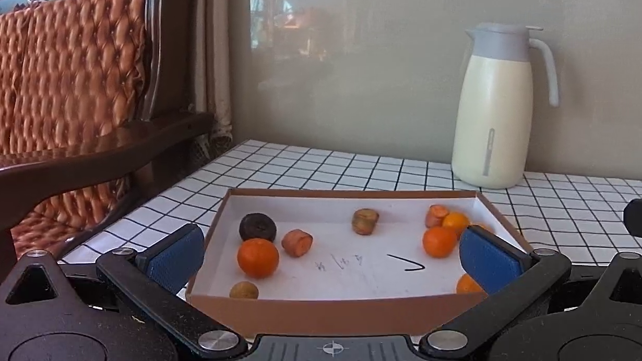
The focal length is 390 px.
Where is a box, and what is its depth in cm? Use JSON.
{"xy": [378, 283], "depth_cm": 37.8}
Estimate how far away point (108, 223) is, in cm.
57.1
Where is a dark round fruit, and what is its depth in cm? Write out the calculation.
Location: (256, 224)
Edge pixels: (239, 226), (276, 227)
Apparent size = √((276 - 239)² + (227 - 226)²) = 37 px
Physical size ≈ 4.2 cm
Distance from the camera = focal length · physical size / apparent size = 390 · 4.2 / 37 = 44.3 cm
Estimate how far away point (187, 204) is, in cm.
52.7
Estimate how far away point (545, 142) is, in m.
0.701
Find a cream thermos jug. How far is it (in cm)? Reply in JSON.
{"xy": [497, 90], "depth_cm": 58.2}
